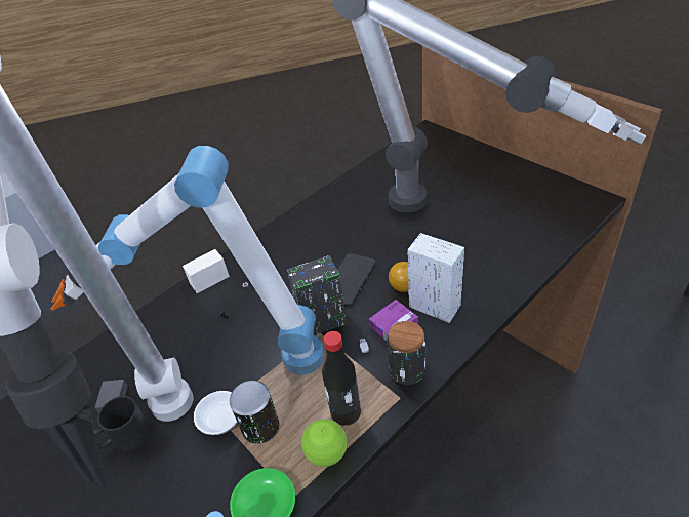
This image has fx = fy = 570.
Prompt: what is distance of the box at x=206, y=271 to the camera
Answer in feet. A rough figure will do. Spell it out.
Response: Four feet

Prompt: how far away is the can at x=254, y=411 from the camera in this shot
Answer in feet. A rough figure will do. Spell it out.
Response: Three feet

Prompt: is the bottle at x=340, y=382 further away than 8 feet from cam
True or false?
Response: False

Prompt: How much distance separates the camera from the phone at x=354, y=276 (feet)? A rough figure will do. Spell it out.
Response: Four feet

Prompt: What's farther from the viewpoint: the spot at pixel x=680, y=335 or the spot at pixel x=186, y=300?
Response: The spot at pixel x=680, y=335

